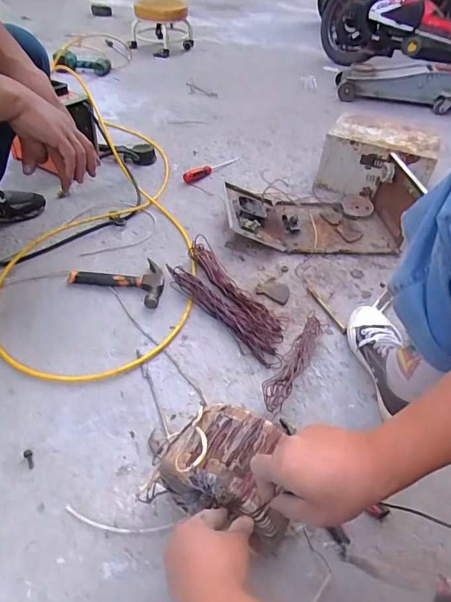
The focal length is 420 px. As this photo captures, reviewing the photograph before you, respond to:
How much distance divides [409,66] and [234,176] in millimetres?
1110

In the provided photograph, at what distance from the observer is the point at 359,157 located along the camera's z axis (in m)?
1.140

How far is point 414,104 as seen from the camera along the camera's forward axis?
1793 millimetres

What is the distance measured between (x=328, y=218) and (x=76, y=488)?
2.847ft

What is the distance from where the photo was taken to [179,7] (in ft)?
6.177

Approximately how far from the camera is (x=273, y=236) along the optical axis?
1011 millimetres

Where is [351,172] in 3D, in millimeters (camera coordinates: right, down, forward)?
(358, -365, 1182)

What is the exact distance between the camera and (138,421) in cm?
66.1

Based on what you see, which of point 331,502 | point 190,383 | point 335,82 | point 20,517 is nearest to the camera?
point 331,502

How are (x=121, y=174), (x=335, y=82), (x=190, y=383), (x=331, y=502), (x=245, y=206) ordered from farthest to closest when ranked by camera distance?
(x=335, y=82), (x=121, y=174), (x=245, y=206), (x=190, y=383), (x=331, y=502)

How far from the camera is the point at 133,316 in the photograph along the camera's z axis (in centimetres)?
80.2

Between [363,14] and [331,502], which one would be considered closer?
[331,502]

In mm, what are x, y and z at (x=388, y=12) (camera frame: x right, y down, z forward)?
(759, -1345, 1934)

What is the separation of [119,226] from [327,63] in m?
1.916

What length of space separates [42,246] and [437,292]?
79.6 centimetres

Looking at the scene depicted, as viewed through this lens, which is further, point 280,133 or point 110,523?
point 280,133

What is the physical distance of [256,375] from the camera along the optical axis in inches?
29.04

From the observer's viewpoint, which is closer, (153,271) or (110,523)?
(110,523)

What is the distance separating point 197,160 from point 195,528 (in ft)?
3.776

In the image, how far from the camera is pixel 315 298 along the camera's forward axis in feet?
2.962

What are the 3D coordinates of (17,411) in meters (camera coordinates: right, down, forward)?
(-0.324, 0.172, 0.648)

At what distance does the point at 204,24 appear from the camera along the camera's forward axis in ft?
7.948

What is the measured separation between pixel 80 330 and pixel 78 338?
1.8 cm
